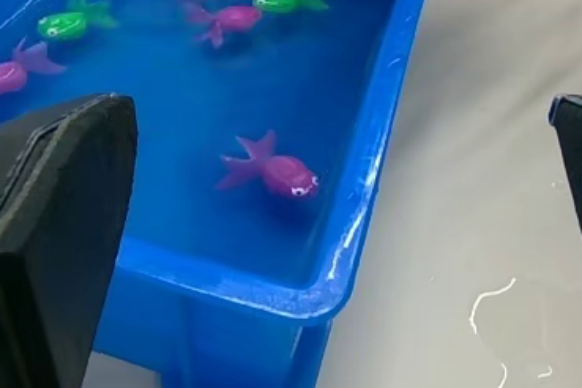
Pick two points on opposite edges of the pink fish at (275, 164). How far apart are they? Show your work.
Real span ≈ 3.4 cm
Opposite edges: (222, 157), (306, 168)
Span in the image = √((306 - 222)² + (168 - 157)²) = 85 px
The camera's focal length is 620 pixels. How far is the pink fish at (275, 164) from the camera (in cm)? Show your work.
Depth = focal length × real span / span in the image = 620 × 3.4 / 85 = 24.8 cm
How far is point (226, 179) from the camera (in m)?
0.243
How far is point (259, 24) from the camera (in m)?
0.315
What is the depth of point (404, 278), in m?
0.242
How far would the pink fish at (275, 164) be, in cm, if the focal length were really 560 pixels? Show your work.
Depth = focal length × real span / span in the image = 560 × 3.4 / 85 = 22.4 cm
